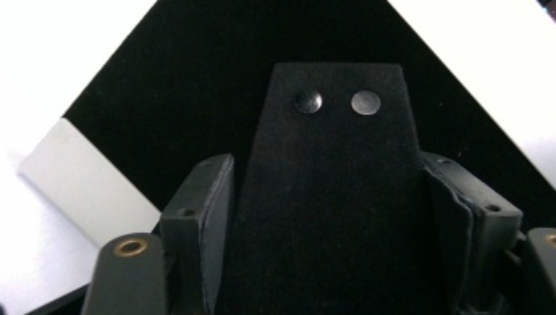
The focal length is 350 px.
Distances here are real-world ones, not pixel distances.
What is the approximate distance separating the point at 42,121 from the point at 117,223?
0.059 metres

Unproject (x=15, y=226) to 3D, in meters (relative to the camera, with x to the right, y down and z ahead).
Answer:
(-0.089, 0.023, 0.121)

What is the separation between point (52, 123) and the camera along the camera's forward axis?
0.144m

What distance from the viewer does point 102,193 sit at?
0.410 ft

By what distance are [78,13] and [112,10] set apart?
2.1 cm

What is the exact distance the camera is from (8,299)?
0.111m

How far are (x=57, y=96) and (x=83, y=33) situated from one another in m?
0.045

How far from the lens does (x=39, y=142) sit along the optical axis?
134 mm

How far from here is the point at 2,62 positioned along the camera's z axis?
148 mm

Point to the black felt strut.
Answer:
(328,285)

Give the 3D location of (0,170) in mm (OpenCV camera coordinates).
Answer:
(-98, 5, 127)

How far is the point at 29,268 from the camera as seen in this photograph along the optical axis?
0.386ft

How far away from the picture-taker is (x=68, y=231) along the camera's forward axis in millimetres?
130

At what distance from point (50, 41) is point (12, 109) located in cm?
4.4

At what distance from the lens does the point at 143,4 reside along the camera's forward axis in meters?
0.219
